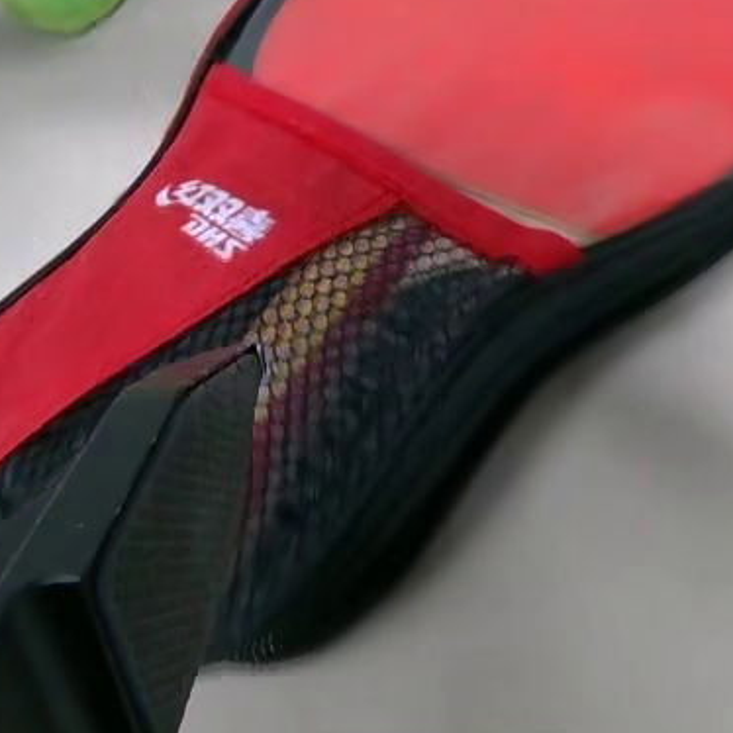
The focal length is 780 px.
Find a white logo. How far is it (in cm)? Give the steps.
Location: (226, 226)
Endpoints: (194, 238), (228, 192)
Size in the image = sqrt((228 - 194)**2 + (238 - 192)**2) = 57 px
Physical size ~ 1.4 cm
Depth = focal length * physical size / size in the image = 780 * 1.4 / 57 = 19.2 cm
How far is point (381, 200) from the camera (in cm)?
17.9
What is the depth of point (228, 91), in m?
0.210
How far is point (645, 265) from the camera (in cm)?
16.9
